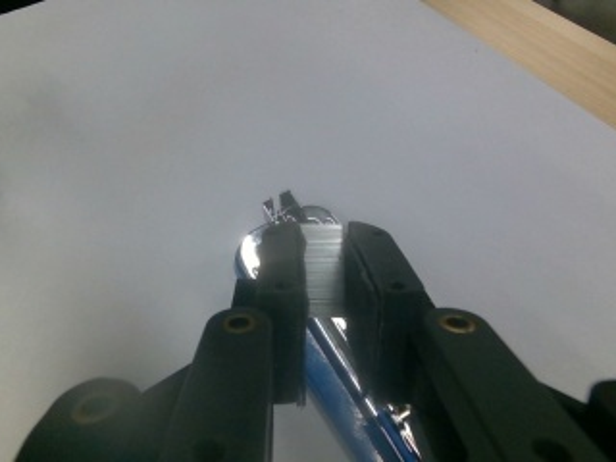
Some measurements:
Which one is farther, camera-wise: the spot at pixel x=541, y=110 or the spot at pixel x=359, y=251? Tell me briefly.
That would be the spot at pixel x=541, y=110.
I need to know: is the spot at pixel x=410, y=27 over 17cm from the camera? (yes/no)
yes
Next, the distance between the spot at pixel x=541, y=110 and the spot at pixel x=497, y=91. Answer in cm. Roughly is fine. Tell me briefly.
About 3cm.
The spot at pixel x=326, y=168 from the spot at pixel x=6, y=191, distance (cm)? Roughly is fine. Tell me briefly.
That's roughly 20cm.
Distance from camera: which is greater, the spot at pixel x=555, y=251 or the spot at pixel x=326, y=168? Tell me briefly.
Farther: the spot at pixel x=326, y=168
